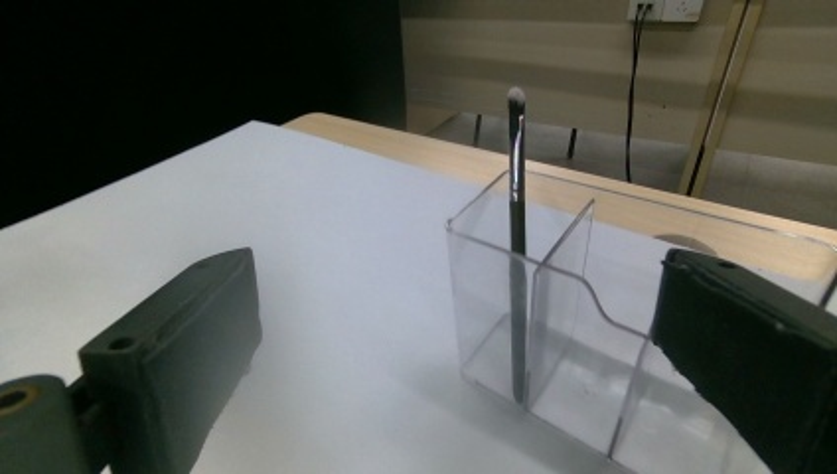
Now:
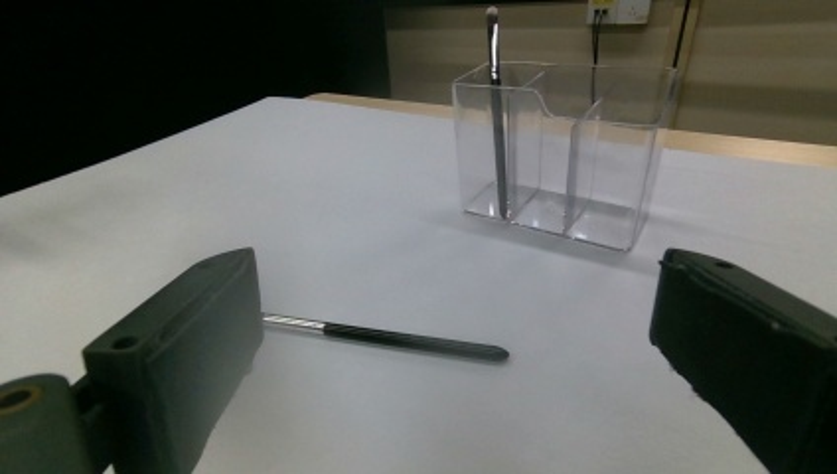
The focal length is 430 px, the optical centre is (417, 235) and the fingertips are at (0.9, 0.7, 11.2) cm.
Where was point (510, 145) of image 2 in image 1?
[535, 321]
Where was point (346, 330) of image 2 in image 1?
out of view
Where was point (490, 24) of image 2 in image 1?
[514, 116]
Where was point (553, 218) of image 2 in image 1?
[593, 413]
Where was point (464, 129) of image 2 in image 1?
[465, 288]
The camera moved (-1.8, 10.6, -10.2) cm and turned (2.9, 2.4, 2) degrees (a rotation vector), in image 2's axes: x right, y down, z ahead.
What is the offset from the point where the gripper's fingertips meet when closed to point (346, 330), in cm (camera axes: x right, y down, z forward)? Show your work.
Same point in image 1: out of view, so can't triangulate
Estimated depth ~ 23.8 cm
Right of the camera = (x - centre x) * depth / focal length = (346 - 417) * 23.8 / 430 = -3.9 cm
Down from the camera = (y - centre y) * depth / focal length = (330 - 235) * 23.8 / 430 = 5.3 cm
Offset = (right, down, depth) - fingertips = (-3.9, 5.3, 23.8) - (0.9, 0.7, 11.2) = (-4.8, 4.6, 12.6) cm
Between the fingers? no
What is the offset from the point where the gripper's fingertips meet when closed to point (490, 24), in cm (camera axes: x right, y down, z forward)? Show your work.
Same point in image 1: (514, 116)
Lens distortion: small
With the camera's turn undone = (514, 116) rotated by (-2.9, -2.4, -2) degrees = (490, 137)
Disparity in y = 137 - 24 = 113 px
Pixels from centre = 137 - 235 = -98 px
Depth = (focal length * move down - pixels from centre * move ahead) / disparity = (430 * 10.6 - (-98) * (-10.2)) / 113 = (4558 - 999.6) / 113 = 3558.4 / 113 = 31.5 cm
Right of the camera ~ 5.4 cm
Down from the camera ~ -15.6 cm
Offset = (right, down, depth) - fingertips = (5.4, -15.6, 31.5) - (0.9, 0.7, 11.2) = (4.5, -16.3, 20.3) cm
Between the fingers? no
